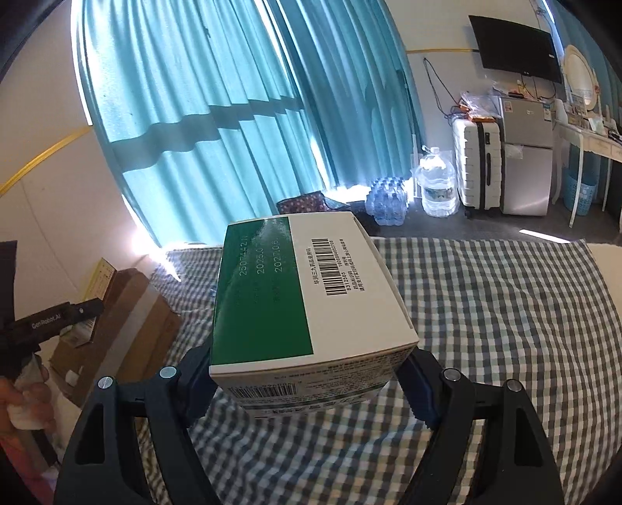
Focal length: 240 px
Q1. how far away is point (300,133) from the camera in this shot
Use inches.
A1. 68 inches

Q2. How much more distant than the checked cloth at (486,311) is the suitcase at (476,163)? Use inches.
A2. 34 inches

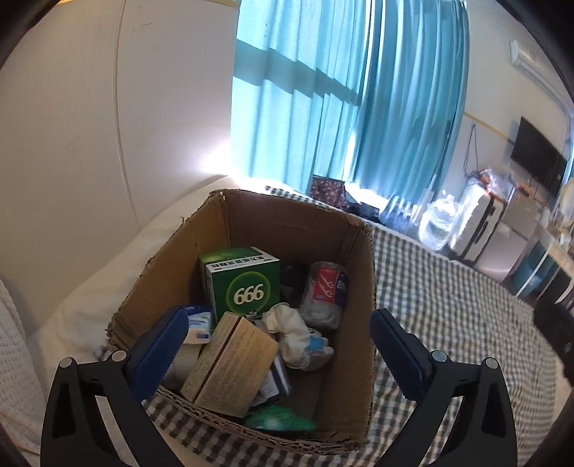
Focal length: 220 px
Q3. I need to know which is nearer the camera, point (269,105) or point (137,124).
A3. point (137,124)

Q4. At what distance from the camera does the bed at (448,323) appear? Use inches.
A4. 13 inches

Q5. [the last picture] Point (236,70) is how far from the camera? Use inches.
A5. 22 inches

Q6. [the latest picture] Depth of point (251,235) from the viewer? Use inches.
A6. 14 inches

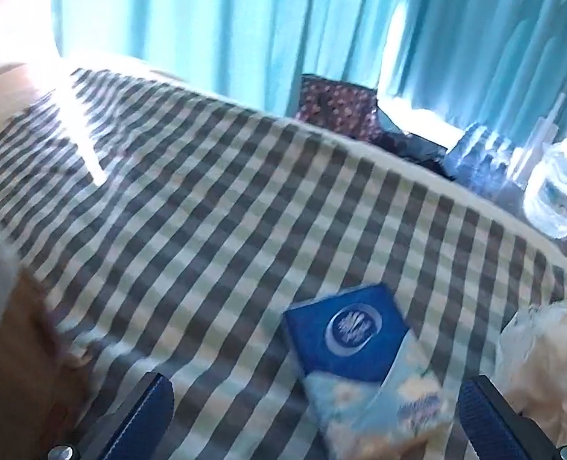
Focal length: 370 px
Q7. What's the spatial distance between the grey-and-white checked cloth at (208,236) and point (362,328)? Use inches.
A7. 4 inches

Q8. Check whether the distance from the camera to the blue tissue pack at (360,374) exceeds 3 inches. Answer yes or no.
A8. yes

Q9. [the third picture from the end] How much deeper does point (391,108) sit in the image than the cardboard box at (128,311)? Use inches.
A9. 46 inches

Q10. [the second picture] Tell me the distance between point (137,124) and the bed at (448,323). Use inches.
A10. 29 inches

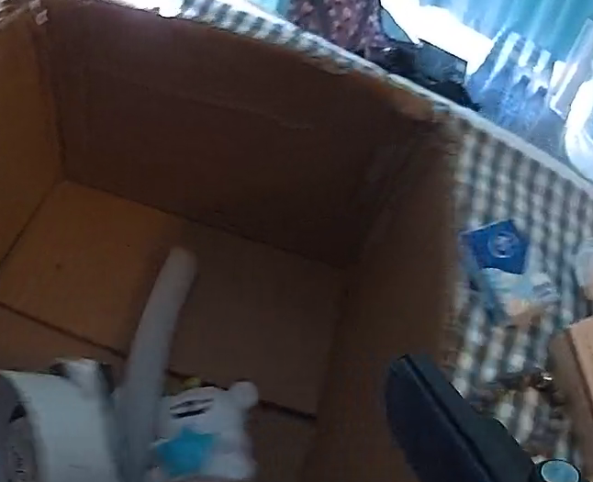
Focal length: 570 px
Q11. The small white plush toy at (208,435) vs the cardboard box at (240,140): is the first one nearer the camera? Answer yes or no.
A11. yes

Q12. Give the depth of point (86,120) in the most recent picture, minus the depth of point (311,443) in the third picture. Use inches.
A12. 7 inches

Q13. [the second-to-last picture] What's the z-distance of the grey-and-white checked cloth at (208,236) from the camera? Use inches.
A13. 7 inches

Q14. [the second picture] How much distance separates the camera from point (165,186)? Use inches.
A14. 19 inches

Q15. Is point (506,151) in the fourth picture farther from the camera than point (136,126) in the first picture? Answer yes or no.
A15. no

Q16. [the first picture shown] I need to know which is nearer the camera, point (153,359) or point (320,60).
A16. point (153,359)

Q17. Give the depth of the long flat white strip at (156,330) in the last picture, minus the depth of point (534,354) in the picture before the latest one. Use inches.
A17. 7 inches

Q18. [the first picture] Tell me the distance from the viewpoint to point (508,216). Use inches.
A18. 47 inches

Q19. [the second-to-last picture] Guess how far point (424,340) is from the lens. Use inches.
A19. 6 inches

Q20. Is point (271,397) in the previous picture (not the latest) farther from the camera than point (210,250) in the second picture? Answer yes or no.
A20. no

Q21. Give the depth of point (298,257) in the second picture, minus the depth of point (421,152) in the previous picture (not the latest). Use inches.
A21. -40 inches

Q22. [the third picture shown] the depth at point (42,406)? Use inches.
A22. 4 inches

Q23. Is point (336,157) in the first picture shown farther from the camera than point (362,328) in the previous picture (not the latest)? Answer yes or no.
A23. yes

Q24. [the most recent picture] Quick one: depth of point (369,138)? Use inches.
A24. 11 inches

